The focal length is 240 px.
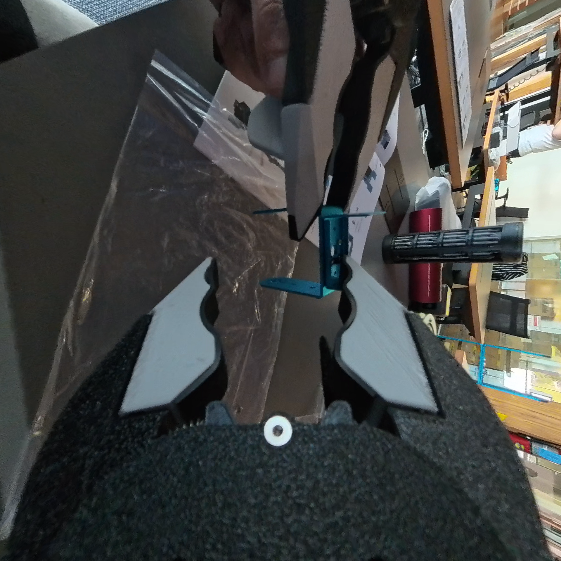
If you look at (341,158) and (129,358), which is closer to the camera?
(129,358)

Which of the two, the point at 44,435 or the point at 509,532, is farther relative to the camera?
the point at 44,435

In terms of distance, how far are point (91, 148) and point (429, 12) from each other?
99.0 centimetres

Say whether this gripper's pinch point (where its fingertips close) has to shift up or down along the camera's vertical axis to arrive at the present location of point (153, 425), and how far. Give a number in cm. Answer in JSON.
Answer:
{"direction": "down", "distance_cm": 5.0}

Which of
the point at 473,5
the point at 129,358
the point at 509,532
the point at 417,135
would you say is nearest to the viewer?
the point at 509,532

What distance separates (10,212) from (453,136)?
115.4 centimetres

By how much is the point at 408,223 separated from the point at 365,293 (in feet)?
1.654

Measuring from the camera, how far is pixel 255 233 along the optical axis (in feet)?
0.739

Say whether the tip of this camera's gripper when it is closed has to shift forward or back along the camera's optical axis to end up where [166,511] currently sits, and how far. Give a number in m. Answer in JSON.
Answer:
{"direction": "back", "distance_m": 0.111}

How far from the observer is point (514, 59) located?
11.624 ft

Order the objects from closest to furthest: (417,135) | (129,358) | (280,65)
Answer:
(129,358), (280,65), (417,135)

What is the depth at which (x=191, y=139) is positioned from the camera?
18.0 centimetres

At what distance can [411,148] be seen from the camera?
51.6 cm

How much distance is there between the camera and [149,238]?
0.530 ft

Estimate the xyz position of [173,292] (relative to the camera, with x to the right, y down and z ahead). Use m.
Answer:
(-0.046, 0.005, 0.101)

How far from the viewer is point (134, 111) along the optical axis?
0.153 metres

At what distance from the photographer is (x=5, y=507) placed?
119 millimetres

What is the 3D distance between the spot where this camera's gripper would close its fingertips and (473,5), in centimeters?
155.4

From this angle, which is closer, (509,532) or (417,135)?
(509,532)

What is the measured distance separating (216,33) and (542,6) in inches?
284.60

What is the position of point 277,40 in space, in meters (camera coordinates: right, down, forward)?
(-0.002, -0.114, 0.112)

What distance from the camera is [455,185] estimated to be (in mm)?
976

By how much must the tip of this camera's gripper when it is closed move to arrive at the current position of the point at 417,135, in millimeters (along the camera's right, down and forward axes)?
(313, -316, 384)

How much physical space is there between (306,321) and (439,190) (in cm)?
46.3

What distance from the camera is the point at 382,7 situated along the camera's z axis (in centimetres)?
10.7

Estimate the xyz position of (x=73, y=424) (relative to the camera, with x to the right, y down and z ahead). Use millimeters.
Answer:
(-50, 34, 56)
